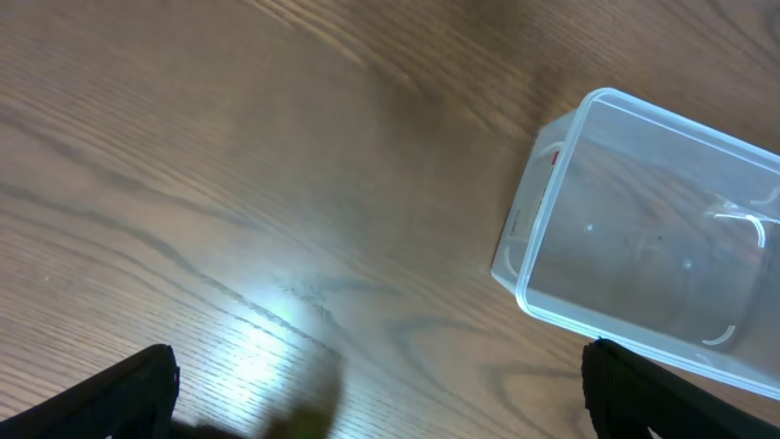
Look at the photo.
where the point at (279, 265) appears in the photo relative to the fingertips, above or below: above
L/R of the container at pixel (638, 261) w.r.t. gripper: right
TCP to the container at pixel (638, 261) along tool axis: 0.282 m
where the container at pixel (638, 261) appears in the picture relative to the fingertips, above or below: above
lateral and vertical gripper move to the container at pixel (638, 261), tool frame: right: 0.258 m, down: 0.148 m
